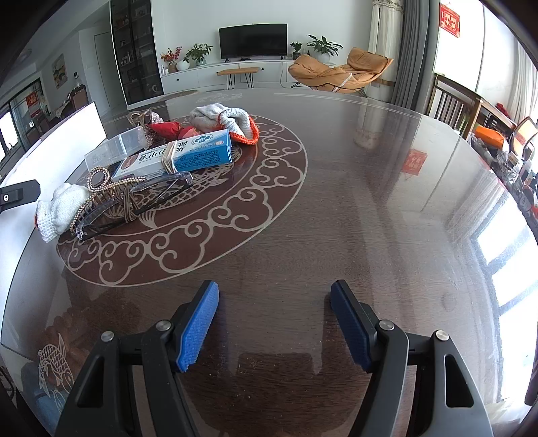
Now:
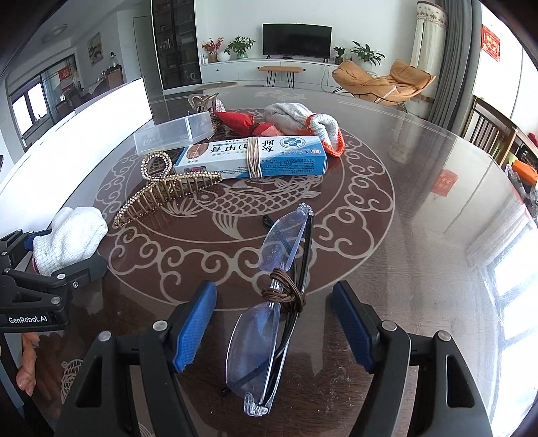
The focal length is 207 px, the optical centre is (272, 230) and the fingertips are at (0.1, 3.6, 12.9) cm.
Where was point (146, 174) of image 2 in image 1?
[91, 187]
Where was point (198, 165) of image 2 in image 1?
[128, 174]
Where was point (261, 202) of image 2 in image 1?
[175, 195]
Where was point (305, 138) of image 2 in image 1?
[214, 133]
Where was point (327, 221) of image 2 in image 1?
[227, 202]
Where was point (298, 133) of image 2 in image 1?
[213, 130]
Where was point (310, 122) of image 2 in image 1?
[220, 118]
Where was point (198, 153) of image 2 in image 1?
[129, 163]
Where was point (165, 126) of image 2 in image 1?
[106, 145]
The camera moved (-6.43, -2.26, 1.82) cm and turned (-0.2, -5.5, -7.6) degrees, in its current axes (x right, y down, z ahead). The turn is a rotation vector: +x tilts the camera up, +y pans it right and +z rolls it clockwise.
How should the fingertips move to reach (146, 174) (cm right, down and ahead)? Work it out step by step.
Match in image 1: (91, 187)
Lens distortion: too large to triangulate
Depth ~ 17.1 cm
Right of the camera ~ -12.4 cm
Down from the camera ~ -5.5 cm
Offset = (right, down, depth) - fingertips = (-12.4, -5.5, 17.1) - (0.1, 3.6, 12.9) = (-12.5, -9.1, 4.2) cm
Between the fingers? no
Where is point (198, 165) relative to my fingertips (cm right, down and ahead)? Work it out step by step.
Match in image 1: (128, 174)
Lens distortion: too large to triangulate
Depth ~ 18.8 cm
Right of the camera ~ -7.3 cm
Down from the camera ~ -6.4 cm
Offset = (right, down, depth) - fingertips = (-7.3, -6.4, 18.8) - (0.1, 3.6, 12.9) = (-7.4, -10.0, 5.9) cm
Between the fingers? no
